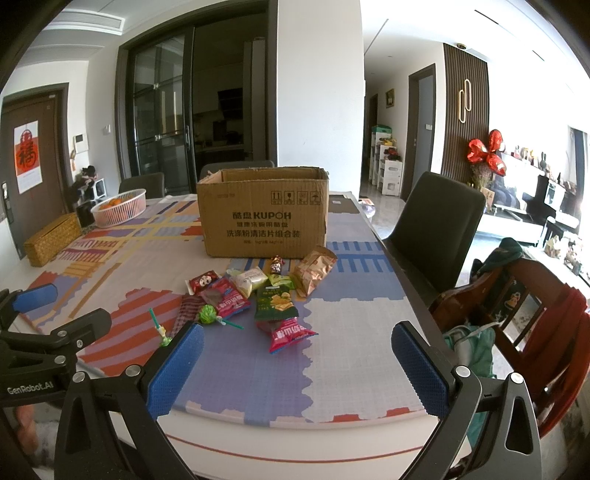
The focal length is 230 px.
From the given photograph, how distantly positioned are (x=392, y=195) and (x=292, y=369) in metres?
3.789

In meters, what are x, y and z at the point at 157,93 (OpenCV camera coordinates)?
(-1.226, -1.397, 1.313)

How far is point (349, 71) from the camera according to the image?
114.7 centimetres

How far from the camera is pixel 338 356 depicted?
24.4 cm

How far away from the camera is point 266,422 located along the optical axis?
0.556ft

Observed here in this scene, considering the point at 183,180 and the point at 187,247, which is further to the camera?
the point at 183,180

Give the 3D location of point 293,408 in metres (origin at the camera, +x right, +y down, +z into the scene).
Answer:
(-0.005, 0.149, 0.184)

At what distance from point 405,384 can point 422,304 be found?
0.151m

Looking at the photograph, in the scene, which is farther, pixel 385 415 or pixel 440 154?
pixel 440 154

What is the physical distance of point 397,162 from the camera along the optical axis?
10.489ft

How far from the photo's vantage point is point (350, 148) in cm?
143.9

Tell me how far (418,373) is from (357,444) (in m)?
0.149

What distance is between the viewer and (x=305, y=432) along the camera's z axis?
0.165 metres

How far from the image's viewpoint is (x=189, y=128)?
1482 millimetres

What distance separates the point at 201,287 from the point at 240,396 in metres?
0.199

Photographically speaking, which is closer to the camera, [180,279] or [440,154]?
[180,279]

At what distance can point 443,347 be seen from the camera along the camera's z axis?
0.775ft
